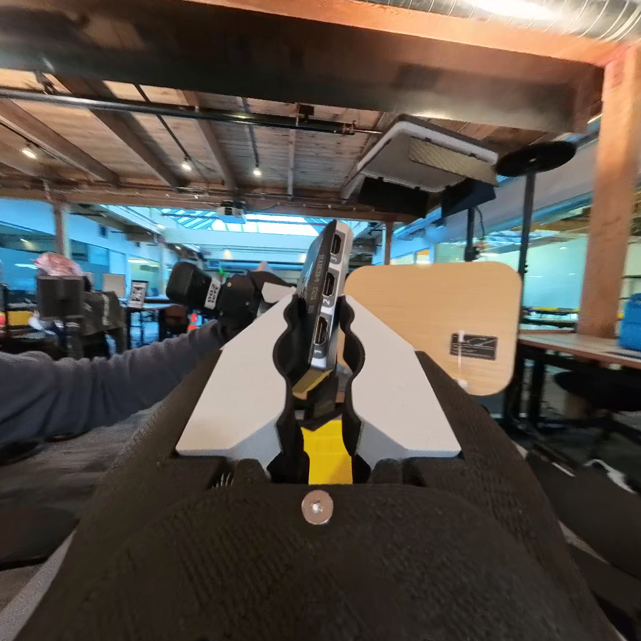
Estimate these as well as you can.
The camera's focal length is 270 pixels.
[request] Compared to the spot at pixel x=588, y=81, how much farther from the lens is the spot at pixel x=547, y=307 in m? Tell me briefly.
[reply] Approximately 1.79 metres.
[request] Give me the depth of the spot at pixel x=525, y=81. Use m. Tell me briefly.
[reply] Approximately 2.18 metres.
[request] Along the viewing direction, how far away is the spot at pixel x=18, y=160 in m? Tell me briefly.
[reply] Somewhere near 4.42 metres.
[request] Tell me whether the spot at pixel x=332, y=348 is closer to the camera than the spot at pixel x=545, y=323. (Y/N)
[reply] Y
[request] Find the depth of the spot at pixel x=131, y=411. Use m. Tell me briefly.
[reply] It's roughly 0.42 metres from the lens.
